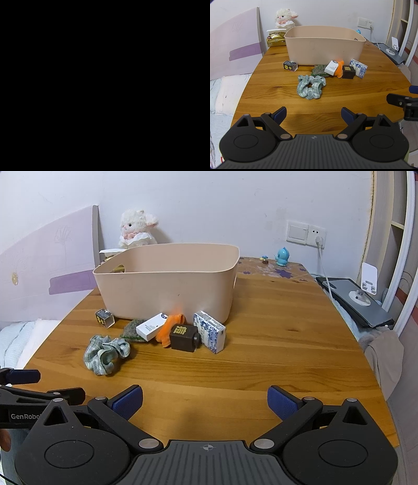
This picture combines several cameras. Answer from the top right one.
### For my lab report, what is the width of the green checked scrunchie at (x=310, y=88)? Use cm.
6.1 centimetres.

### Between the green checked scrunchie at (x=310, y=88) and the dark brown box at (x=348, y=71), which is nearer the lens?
The green checked scrunchie.

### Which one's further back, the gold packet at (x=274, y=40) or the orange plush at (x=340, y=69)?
The gold packet.

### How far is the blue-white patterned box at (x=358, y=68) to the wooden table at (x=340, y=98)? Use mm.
129 millimetres.

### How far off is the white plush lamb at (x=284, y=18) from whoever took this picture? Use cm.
48.2 centimetres.

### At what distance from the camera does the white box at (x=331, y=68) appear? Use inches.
11.3 inches.

